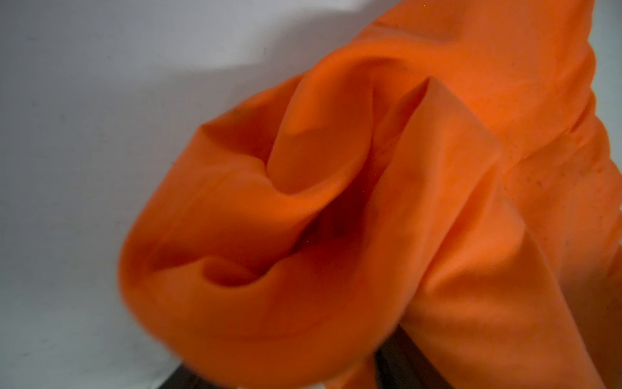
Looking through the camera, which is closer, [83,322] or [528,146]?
[83,322]

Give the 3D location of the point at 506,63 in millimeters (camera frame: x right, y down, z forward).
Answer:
(95, -57, 104)

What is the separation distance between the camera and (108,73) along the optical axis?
0.075 metres

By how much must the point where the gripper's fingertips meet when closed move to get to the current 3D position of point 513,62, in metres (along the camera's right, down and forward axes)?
(0.100, -0.109, 0.010)

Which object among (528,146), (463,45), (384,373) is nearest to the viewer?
(384,373)

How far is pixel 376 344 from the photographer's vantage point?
0.056m

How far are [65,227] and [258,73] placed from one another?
0.282ft

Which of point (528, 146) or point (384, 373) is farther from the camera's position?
point (528, 146)

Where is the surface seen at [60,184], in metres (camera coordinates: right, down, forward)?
(-0.084, -0.002, 0.074)

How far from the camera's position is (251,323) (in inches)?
2.25

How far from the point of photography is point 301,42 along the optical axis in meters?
0.090

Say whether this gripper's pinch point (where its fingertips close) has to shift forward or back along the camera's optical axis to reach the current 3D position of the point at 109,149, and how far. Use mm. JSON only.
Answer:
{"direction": "back", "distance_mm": 18}

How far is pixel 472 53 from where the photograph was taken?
9.6 centimetres

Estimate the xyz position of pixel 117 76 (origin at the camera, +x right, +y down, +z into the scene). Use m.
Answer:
(-0.067, -0.038, 0.076)

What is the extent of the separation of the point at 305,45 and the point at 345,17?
2.2 centimetres

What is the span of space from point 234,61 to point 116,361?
11.7 cm

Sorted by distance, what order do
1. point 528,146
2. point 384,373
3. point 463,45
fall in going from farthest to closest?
point 528,146 → point 463,45 → point 384,373

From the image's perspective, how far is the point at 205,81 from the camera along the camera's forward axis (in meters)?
0.083

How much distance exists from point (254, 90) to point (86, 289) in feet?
0.304

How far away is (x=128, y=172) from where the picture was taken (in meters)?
0.079

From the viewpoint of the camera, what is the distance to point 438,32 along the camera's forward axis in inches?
3.70

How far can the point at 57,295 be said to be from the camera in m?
0.076

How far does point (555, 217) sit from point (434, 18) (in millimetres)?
120

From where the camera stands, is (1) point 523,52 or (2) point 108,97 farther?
(1) point 523,52

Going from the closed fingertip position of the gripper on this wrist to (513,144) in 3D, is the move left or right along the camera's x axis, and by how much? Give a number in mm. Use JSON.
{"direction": "right", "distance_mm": 110}

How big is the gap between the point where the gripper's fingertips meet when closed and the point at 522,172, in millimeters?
135

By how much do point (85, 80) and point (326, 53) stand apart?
0.088 meters
